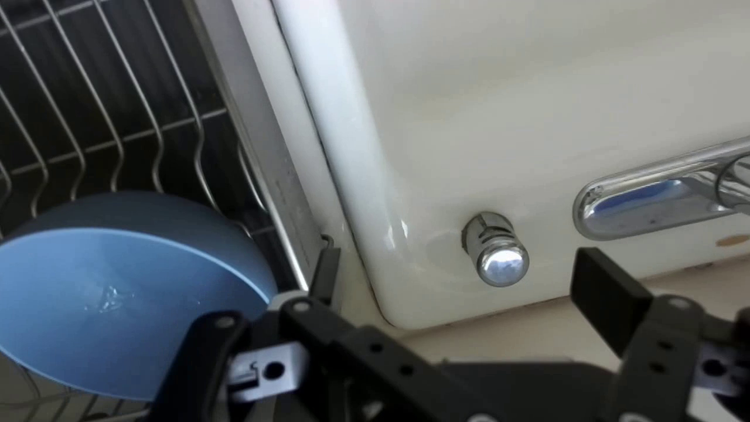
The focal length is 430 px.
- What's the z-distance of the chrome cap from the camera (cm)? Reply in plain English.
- The chrome cap sits 32.3 cm from the camera.
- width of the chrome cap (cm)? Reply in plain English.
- Edge to edge, the chrome cap spans 3.8 cm.
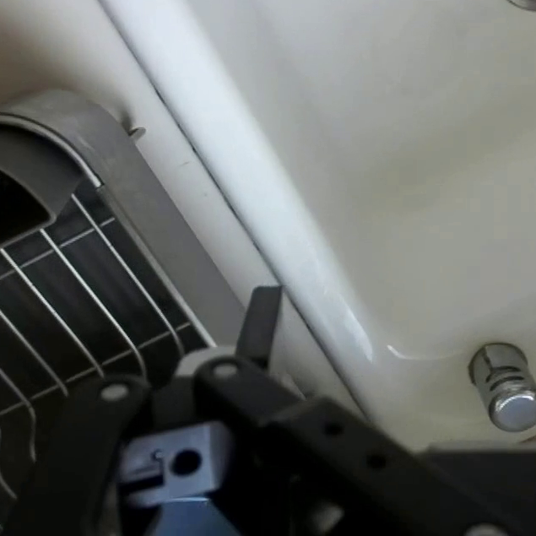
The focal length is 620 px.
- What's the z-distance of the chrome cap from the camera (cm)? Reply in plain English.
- The chrome cap sits 43.1 cm from the camera.
